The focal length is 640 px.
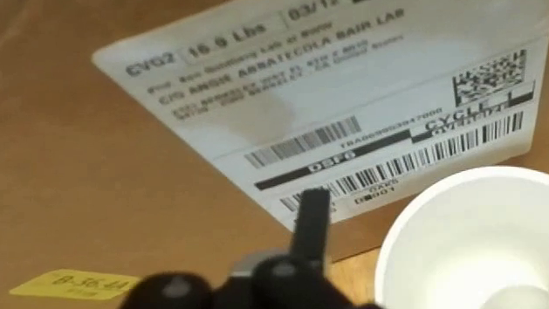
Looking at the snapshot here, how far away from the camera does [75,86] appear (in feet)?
0.460

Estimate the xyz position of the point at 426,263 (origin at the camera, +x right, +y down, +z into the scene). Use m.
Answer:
(0.063, 0.045, 0.261)

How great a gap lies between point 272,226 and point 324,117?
3.13 inches

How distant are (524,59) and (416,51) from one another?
1.57 inches

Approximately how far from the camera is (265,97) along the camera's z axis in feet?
0.526

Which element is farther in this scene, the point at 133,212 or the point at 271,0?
the point at 133,212

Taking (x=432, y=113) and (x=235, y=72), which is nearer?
(x=235, y=72)

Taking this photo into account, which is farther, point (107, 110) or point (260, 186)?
point (260, 186)

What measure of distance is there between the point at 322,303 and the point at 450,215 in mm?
147

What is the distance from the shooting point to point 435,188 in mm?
225

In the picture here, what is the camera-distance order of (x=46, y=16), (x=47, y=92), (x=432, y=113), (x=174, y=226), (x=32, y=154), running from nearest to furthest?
(x=46, y=16)
(x=47, y=92)
(x=32, y=154)
(x=432, y=113)
(x=174, y=226)

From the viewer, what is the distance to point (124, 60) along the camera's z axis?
13.6 cm

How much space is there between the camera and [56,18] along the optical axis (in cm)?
12.1

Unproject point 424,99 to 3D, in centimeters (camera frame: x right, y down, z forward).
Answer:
(4.4, -1.6, 18.2)

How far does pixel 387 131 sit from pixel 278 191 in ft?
0.146

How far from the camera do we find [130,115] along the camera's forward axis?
15.5 centimetres

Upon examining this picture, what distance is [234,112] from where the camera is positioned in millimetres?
163

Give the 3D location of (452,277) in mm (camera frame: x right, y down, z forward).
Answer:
(79, 55, 279)

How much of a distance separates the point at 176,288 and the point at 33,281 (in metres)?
0.143

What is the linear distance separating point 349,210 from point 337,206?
0.039 ft

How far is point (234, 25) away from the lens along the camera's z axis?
133 mm

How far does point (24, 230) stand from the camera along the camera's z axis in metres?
0.199

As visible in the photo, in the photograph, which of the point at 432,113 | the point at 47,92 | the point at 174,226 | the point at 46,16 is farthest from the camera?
the point at 174,226
